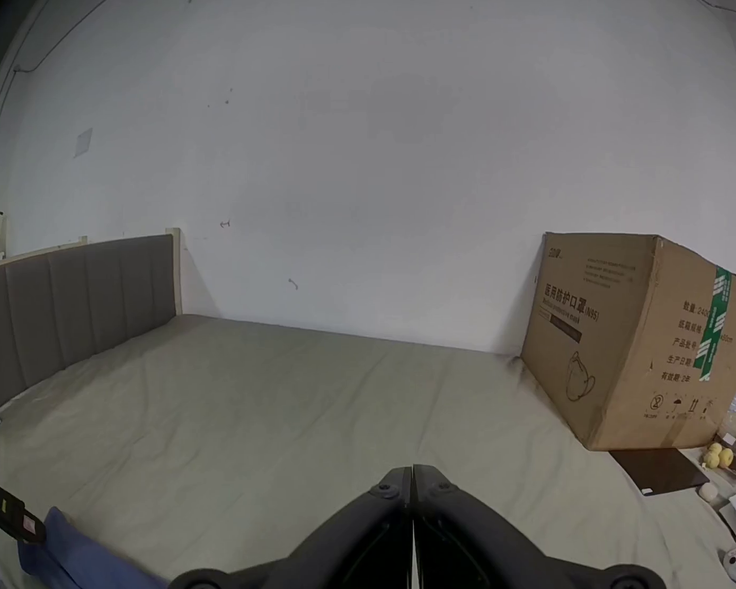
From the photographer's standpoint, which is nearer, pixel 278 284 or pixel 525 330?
pixel 525 330

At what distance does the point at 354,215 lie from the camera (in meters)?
1.095

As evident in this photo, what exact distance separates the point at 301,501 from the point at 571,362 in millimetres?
731

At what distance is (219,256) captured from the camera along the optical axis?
120.9 cm

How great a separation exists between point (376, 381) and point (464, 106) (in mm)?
1008

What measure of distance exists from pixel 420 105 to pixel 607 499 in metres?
1.279

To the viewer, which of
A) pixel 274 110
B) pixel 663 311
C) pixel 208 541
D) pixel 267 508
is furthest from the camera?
pixel 274 110

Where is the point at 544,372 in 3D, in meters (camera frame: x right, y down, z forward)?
(0.558, 0.238, 0.820)

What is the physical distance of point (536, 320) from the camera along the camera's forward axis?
3.183 feet

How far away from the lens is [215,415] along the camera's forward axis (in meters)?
0.564

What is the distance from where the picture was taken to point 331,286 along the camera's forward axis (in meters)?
1.155

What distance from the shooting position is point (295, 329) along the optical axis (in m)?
1.159

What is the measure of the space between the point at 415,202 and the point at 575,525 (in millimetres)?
1039

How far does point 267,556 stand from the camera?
27.3 centimetres

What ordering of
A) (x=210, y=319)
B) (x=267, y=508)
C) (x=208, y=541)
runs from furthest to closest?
(x=210, y=319)
(x=267, y=508)
(x=208, y=541)

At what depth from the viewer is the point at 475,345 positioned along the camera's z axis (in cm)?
110.7

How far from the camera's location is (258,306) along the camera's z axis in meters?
1.219

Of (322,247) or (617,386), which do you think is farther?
(322,247)

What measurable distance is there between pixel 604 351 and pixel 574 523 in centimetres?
39.6

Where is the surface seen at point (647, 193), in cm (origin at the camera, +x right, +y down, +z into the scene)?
(114.4, -49.6, 85.9)

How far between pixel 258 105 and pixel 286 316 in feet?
2.935

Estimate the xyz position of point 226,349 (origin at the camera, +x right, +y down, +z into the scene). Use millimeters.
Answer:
(-464, 161, 910)

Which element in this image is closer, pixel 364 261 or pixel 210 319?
pixel 364 261
